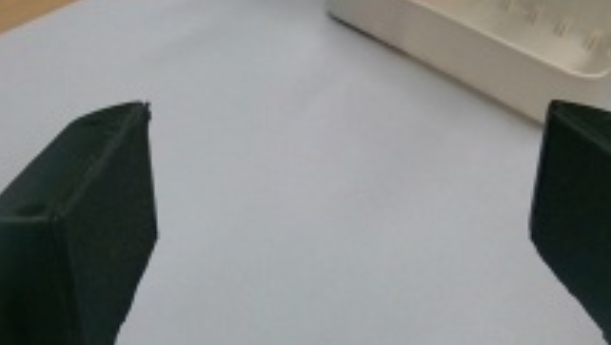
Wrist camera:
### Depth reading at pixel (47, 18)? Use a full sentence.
The camera is separated from pixel (47, 18) by 18.0 in.

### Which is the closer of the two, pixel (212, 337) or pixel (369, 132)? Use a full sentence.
Out of pixel (212, 337) and pixel (369, 132), closest to the camera is pixel (212, 337).

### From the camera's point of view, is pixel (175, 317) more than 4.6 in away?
yes

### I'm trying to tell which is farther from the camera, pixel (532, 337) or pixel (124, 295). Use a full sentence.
Of the pair pixel (532, 337) and pixel (124, 295), the one farther out is pixel (532, 337).

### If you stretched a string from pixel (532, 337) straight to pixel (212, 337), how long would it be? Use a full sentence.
The Euclidean distance from pixel (532, 337) to pixel (212, 337) measures 6.2 in.

